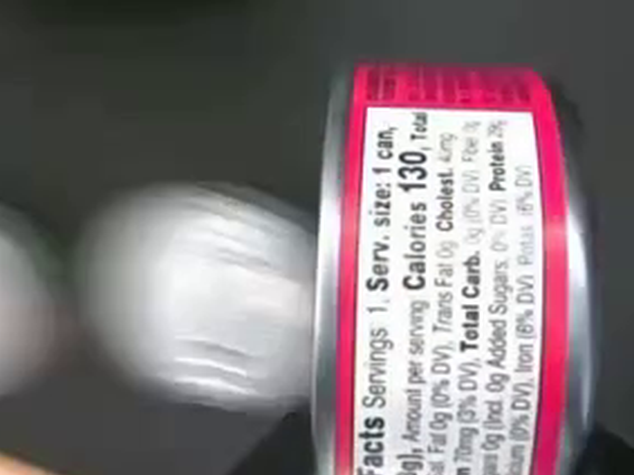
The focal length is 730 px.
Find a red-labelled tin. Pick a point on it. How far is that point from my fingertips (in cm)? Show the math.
Where the fingertips would meet: at (463, 441), depth: about 10.9 cm
Red-labelled tin: at (442, 314), depth: about 8.2 cm
Ahead = object depth - fingertip depth = 8.2 - 10.9 = -2.7 cm
Right of the fingertips: about -0.5 cm
Down from the fingertips: about -1.9 cm
Straight-line distance = sqrt(ahead^2 + right^2 + down^2) = sqrt((-2.7)^2 + (-0.5)^2 + (-1.9)^2) = 3.3 cm
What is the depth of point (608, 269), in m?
0.291
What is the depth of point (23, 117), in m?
0.304
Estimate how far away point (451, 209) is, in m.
0.084
